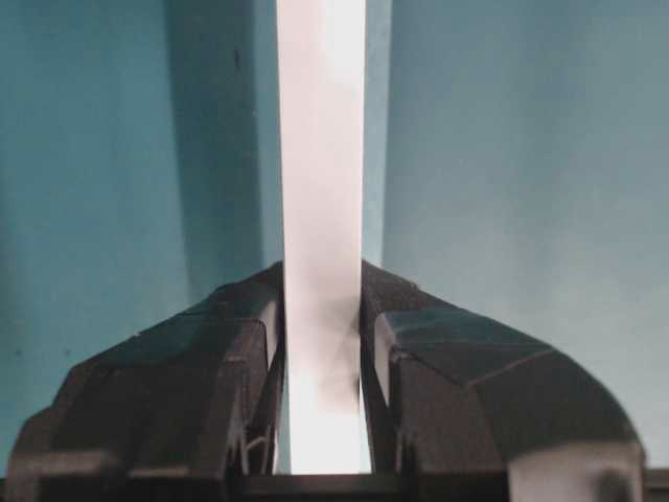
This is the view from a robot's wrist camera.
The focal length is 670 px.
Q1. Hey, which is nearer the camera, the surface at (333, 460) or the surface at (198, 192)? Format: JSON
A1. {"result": "surface at (333, 460)"}

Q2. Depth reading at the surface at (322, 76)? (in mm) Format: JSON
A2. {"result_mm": 117}

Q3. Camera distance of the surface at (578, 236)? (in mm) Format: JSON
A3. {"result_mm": 267}

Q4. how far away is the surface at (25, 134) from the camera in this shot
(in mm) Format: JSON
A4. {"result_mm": 253}

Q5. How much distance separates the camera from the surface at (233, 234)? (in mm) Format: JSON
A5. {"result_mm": 266}

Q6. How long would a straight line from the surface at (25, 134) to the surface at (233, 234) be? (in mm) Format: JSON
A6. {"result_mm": 88}

